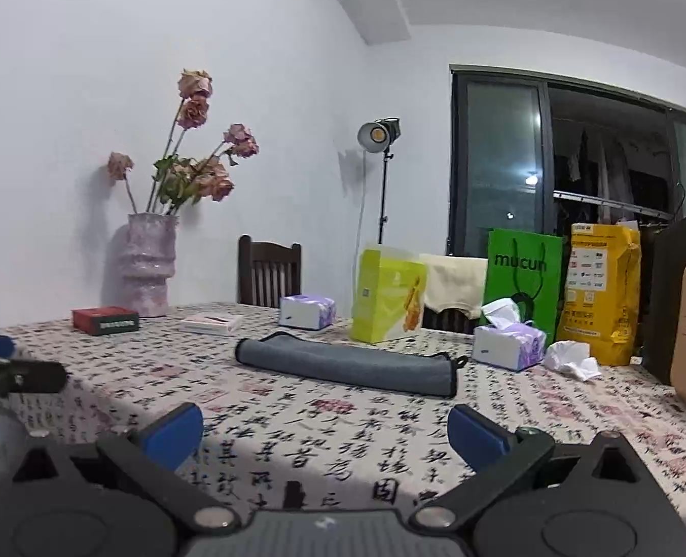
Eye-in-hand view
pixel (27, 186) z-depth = 54.7 cm
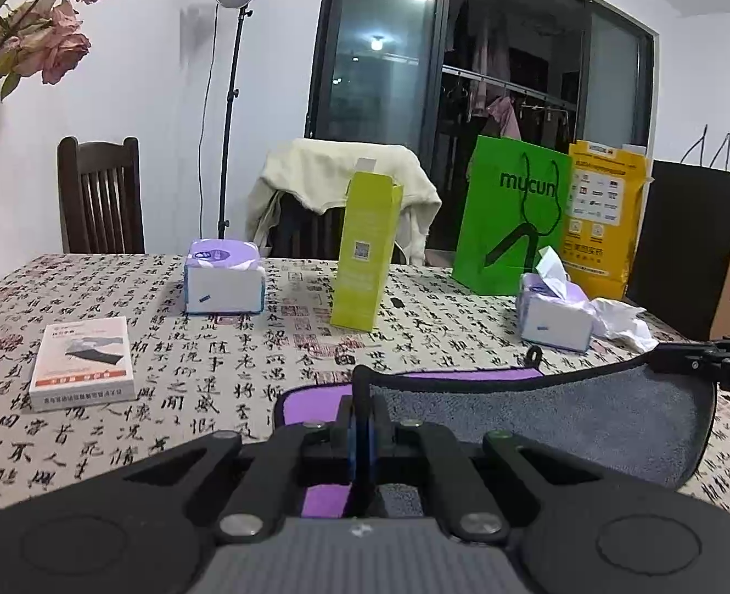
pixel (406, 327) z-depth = 51.2 cm
